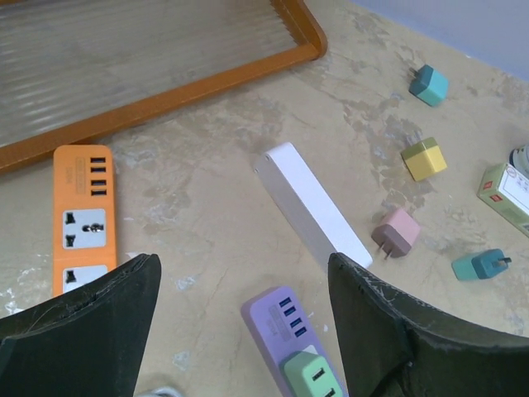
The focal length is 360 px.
Locate the teal plug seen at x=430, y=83 in 3D relative to the camera. Output x, y, z in cm, where the axes are x right, y down, z forward.
Answer: (23.9, -16.8, 50.0)
How is the white power strip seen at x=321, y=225 positioned relative to the camera? Give its x, y, z in cm, where the axes are x right, y down, z forward.
Answer: (5.9, 2.3, 35.4)
What is the 3D position of the universal socket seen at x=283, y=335 relative to the camera, given as x, y, z in cm with axes x right, y down, z forward?
Answer: (2.1, 12.4, 32.9)
